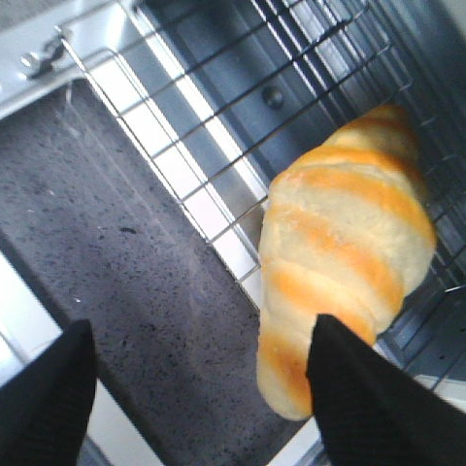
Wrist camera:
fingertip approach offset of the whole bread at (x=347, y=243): 8.0 cm
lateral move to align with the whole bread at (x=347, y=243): right: 5.7 cm
